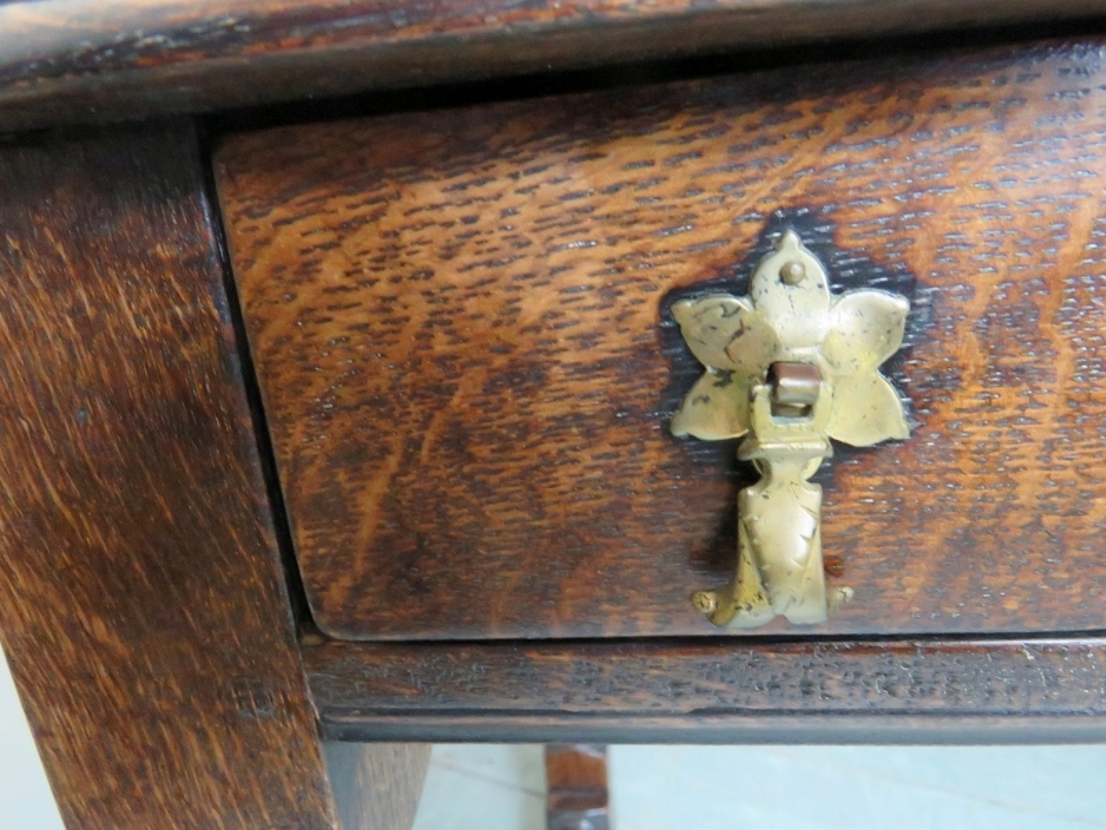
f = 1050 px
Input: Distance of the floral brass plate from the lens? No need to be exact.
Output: About 186 mm
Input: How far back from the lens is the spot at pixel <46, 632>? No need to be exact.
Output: About 221 mm
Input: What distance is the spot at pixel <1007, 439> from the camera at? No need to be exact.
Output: About 190 mm
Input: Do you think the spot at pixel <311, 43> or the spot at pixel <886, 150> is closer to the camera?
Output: The spot at pixel <311, 43>
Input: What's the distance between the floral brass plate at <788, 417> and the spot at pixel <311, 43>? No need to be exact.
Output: About 100 mm
